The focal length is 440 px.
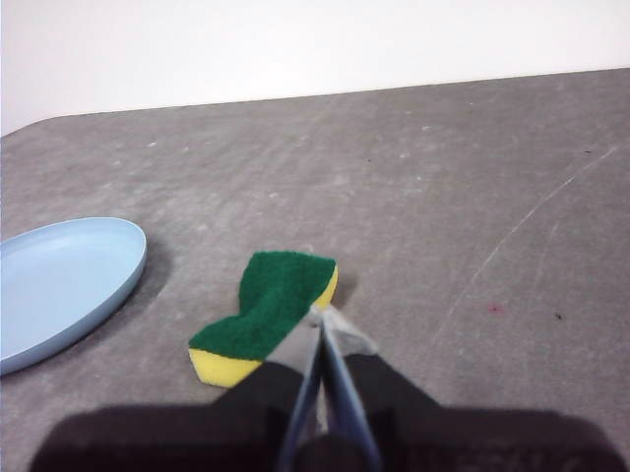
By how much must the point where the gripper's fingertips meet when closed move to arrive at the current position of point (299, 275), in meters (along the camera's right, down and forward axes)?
(-0.016, 0.003, 0.175)

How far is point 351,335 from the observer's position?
0.357ft

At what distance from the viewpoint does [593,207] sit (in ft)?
1.229

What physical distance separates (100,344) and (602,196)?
426 millimetres

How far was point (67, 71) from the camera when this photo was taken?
0.908 meters

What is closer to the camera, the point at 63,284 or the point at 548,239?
the point at 548,239

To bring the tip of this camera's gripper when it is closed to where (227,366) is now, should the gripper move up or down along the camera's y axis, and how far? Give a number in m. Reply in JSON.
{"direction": "down", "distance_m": 0.051}

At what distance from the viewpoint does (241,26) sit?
77.3 cm

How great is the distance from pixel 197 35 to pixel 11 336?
0.633 m

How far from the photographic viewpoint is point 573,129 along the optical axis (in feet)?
1.666

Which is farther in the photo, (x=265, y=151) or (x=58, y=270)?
(x=265, y=151)

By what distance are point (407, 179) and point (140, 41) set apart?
641mm

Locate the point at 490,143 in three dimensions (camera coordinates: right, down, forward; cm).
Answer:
(19.3, -10.6, 51.2)

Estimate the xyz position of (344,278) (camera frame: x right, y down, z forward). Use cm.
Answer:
(1.7, 3.5, 34.9)

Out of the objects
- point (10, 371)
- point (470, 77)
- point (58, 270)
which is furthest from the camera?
point (470, 77)

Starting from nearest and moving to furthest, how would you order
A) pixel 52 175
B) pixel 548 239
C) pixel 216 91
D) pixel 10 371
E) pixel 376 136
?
pixel 10 371 < pixel 548 239 < pixel 376 136 < pixel 52 175 < pixel 216 91

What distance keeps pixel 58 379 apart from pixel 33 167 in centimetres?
53.1

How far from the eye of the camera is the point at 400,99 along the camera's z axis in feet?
2.303

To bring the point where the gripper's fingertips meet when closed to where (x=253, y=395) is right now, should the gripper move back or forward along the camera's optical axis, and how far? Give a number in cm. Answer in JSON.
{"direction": "back", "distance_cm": 5.2}

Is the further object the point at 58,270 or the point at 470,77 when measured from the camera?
the point at 470,77

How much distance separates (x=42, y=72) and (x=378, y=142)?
77.3cm

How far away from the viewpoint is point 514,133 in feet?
1.726

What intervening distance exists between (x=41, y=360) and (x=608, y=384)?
0.369 meters

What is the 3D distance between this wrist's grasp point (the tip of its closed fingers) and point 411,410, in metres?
0.075

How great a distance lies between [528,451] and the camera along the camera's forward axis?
53 millimetres

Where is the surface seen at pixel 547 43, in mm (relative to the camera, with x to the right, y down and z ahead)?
(338, -288, 671)

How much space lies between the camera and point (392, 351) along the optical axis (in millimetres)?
281
